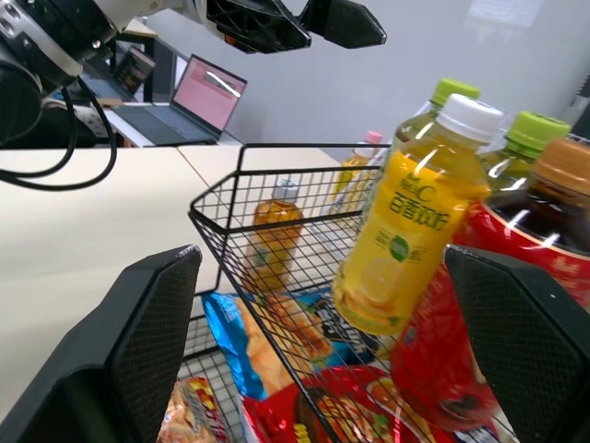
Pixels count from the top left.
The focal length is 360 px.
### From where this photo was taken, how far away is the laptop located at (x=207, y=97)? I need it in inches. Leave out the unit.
45.6

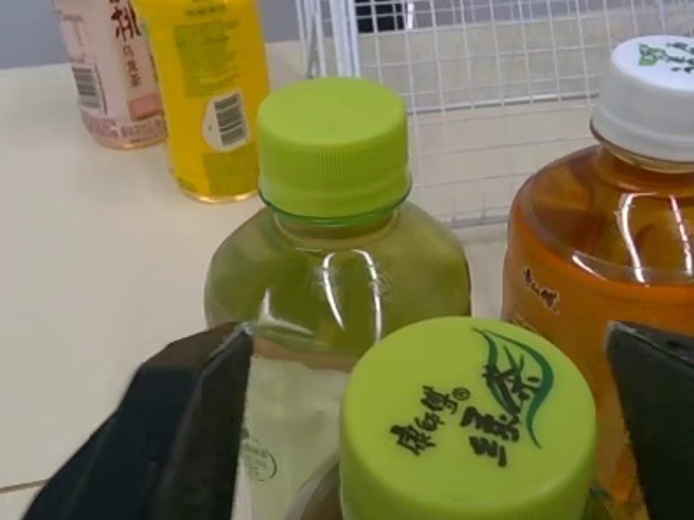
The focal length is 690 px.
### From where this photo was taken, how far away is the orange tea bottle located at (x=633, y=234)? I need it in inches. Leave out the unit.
5.9

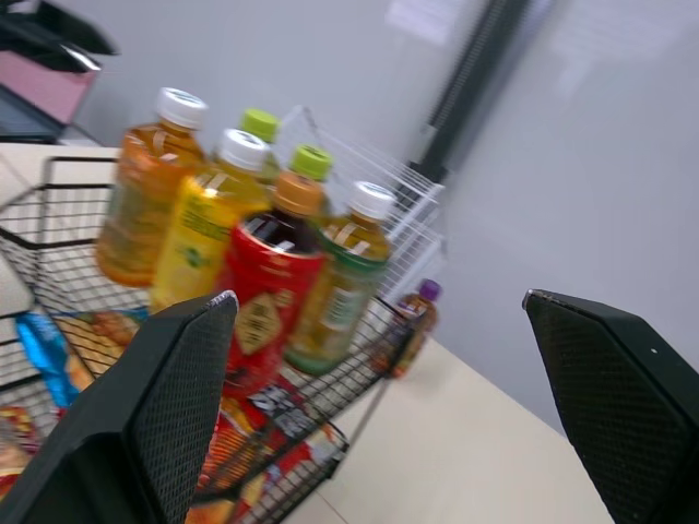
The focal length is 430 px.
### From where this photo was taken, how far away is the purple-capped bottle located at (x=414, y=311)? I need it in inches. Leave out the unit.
23.8

